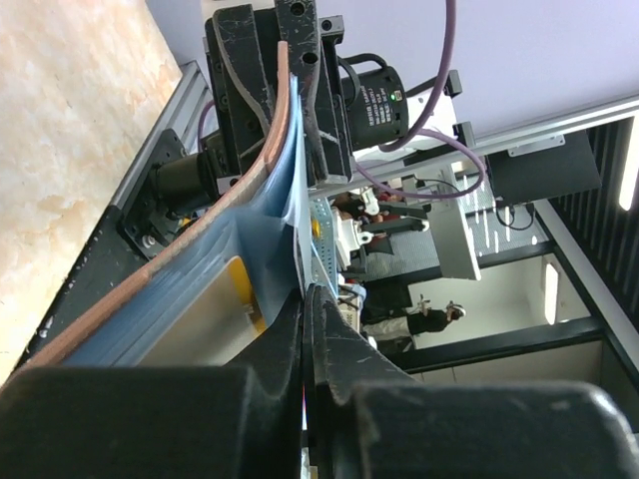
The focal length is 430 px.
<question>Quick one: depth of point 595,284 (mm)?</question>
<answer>4014</answer>
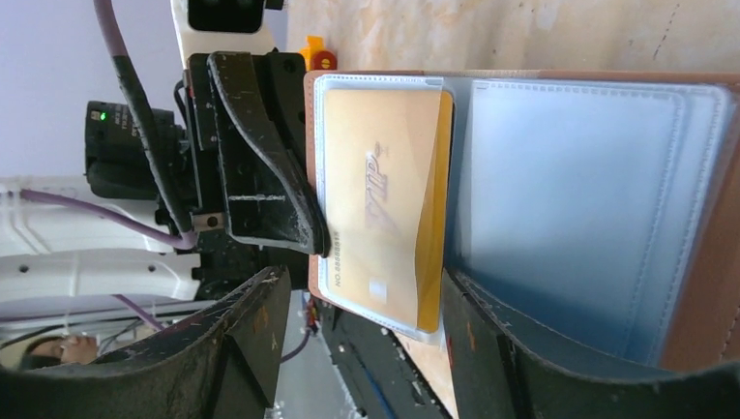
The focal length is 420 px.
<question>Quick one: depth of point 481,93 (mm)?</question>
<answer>122</answer>
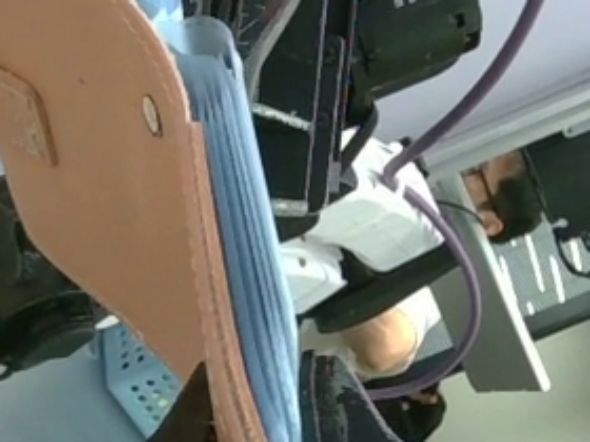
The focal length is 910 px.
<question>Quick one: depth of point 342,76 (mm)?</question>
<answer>262</answer>
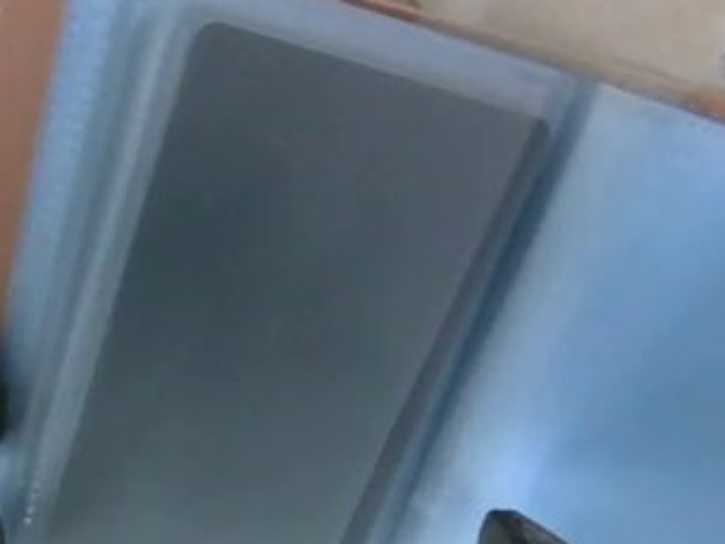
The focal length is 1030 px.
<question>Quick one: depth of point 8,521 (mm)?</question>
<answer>140</answer>
